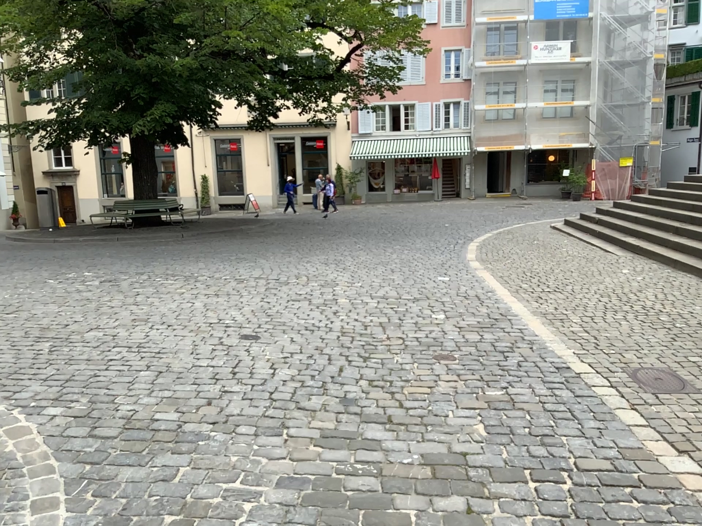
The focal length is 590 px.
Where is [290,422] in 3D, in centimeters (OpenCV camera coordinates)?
(-32, 94, 350)

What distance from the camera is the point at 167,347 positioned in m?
4.89

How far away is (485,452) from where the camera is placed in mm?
3129

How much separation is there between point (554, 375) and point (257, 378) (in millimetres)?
2163

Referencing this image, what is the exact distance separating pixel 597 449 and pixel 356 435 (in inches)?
51.5

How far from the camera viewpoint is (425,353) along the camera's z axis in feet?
15.9

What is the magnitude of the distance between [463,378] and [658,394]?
128 centimetres

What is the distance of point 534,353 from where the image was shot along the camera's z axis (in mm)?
4828

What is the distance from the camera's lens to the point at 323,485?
278 centimetres

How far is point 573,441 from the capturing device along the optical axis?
10.7 feet

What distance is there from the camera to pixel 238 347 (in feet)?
16.1

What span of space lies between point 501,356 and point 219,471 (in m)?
2.68

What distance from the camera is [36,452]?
3.07 meters

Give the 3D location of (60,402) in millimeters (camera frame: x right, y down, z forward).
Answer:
(-1822, 893, 3760)

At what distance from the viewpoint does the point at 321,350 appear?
486 centimetres

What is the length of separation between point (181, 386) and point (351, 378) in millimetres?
1189

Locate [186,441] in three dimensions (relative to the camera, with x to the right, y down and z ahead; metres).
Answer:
(-0.86, 0.97, 3.20)
